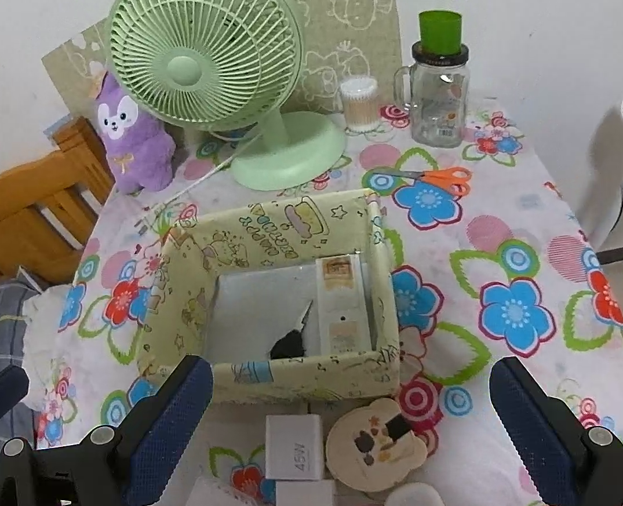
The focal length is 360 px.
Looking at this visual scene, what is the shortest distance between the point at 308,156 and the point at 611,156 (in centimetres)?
73.4

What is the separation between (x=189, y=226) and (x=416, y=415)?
271mm

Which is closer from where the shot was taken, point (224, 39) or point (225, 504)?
point (225, 504)

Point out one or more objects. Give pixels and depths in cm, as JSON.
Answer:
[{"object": "black-headed key", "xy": [290, 342], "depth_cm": 33.0}, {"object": "smaller white cube", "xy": [307, 502], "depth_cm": 22.7}, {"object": "floral tablecloth", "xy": [521, 270], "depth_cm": 32.6}]

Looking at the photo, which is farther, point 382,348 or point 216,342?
point 216,342

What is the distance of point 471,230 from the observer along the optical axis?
369mm

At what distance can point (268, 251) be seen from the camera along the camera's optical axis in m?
0.357

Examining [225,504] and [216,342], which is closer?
[225,504]

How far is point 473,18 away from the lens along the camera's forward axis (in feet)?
1.401

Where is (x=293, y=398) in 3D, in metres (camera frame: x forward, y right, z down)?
(0.283, -0.017, 0.122)

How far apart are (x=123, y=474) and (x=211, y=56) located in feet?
1.066

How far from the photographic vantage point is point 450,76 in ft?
1.224

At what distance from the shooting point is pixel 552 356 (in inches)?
10.43

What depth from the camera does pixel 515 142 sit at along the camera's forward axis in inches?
17.39

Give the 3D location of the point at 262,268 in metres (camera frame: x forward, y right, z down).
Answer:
(0.380, -0.053, 0.017)

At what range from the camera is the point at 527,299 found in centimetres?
30.5

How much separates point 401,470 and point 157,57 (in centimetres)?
42.4

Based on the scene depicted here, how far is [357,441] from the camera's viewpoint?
26.3 cm
